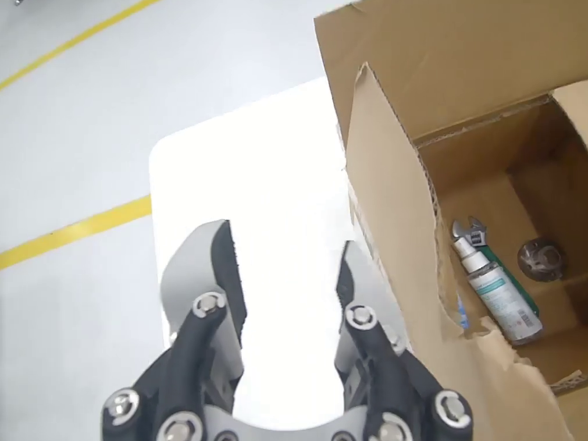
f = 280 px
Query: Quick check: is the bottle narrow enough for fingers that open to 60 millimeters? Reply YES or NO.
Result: YES.
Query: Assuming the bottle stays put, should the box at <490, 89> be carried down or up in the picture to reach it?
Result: down
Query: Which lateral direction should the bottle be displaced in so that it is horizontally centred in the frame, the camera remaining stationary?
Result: left
